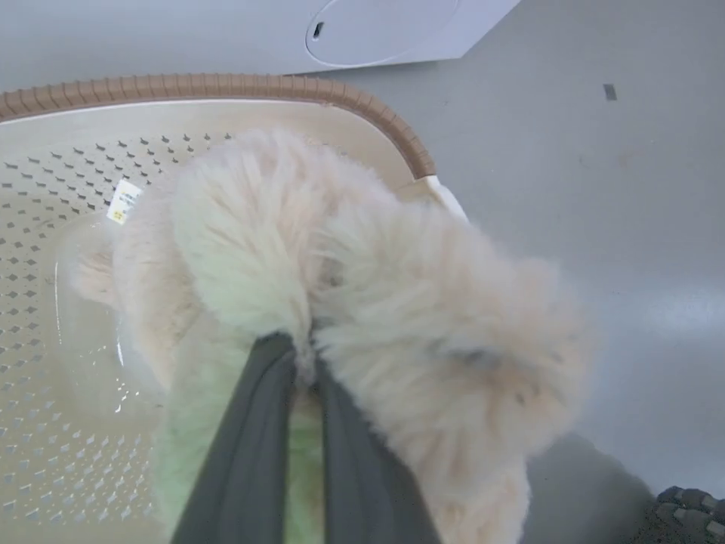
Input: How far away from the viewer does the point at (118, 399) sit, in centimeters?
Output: 28.4 centimeters
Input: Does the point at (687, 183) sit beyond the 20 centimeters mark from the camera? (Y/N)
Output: Y
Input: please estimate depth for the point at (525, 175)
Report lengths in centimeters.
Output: 42.6 centimeters
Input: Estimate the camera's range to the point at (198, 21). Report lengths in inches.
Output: 8.8 inches
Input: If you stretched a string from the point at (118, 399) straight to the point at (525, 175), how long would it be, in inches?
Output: 18.0 inches
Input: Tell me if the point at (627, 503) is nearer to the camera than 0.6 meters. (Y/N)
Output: Y
